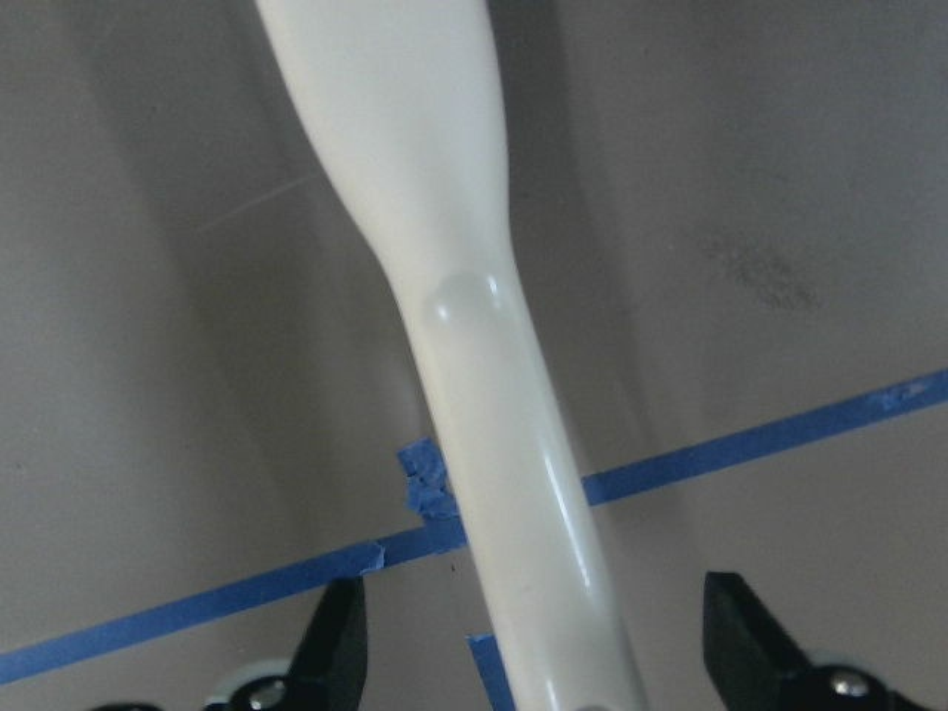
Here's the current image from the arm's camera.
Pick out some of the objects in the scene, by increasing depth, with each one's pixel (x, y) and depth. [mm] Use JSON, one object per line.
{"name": "white plastic spatula", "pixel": [399, 102], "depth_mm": 117}
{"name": "blue tape", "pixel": [911, 396], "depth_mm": 195}
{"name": "blue tape", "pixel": [485, 649], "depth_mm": 214}

